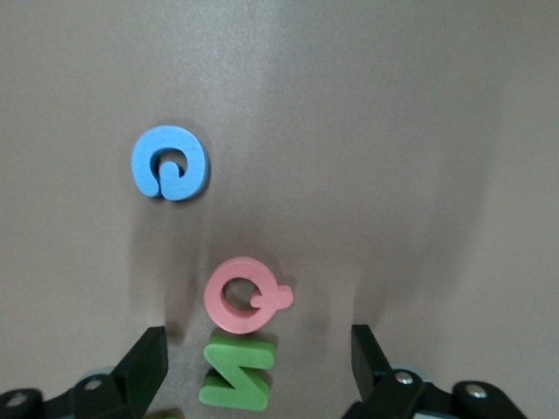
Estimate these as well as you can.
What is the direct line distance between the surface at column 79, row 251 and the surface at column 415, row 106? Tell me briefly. The distance is about 6.5in.
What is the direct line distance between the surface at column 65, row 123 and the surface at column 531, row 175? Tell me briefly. The distance is about 8.3in.
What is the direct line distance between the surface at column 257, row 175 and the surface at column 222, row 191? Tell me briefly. The distance is about 0.7in.
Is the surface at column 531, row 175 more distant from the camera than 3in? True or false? true
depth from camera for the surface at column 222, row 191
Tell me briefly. Its depth is about 6.0in.
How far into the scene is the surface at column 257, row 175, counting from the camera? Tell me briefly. It's about 5.9in away.
